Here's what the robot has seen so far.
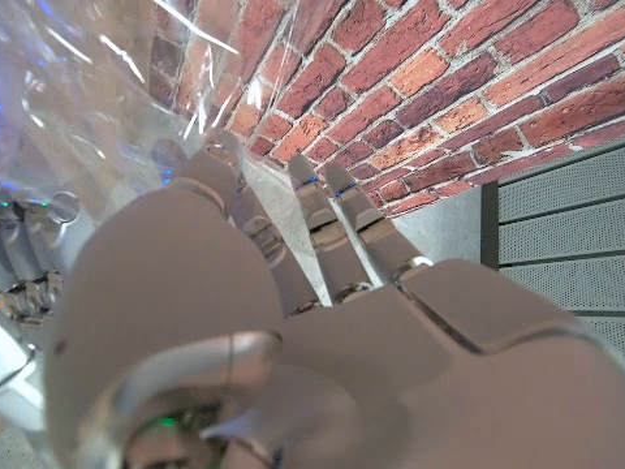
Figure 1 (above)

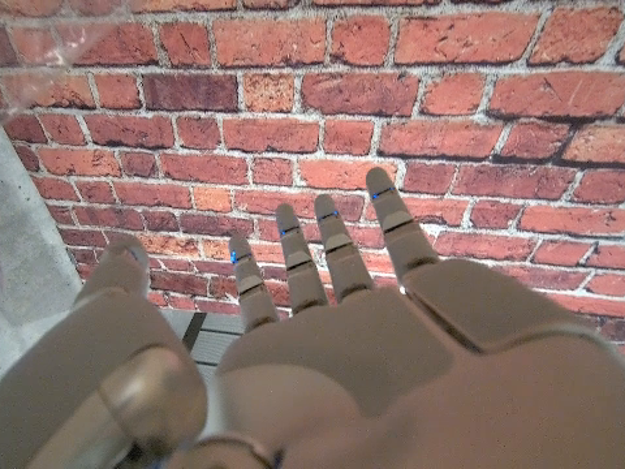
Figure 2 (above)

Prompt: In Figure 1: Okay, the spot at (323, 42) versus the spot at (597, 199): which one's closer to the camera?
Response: The spot at (323, 42)

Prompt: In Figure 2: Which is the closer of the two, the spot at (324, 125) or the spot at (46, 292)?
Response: The spot at (324, 125)

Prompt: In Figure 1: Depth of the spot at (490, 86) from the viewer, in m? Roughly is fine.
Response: 0.55 metres

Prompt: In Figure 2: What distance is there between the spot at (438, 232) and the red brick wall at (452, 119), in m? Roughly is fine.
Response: 0.21 metres

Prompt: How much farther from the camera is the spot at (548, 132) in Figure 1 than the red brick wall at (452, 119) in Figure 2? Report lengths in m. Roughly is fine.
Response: 0.11 metres

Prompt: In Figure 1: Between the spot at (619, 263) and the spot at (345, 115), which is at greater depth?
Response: The spot at (619, 263)

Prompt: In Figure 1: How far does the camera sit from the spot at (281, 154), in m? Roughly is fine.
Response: 0.81 metres

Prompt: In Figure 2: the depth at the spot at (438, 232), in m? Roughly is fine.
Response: 0.64 metres

